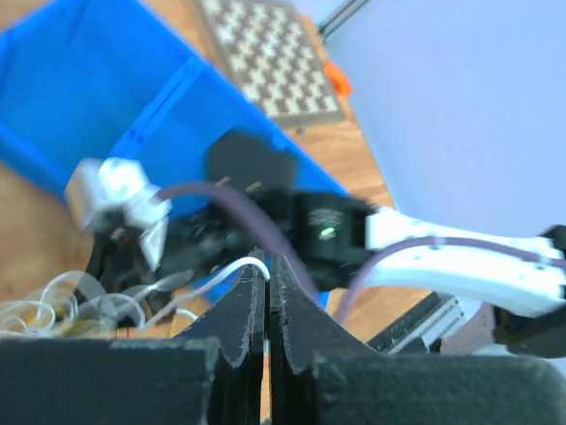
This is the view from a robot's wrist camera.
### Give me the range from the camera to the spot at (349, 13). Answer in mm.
Around 1011 millimetres.

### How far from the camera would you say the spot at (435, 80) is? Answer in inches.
It's roughly 36.3 inches from the lens.

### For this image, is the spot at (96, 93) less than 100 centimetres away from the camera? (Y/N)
Y.

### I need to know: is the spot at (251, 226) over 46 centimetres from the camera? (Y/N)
N.

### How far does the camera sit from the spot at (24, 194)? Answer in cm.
About 44.6 centimetres from the camera.

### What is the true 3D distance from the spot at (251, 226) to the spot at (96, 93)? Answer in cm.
The distance is about 37.4 centimetres.

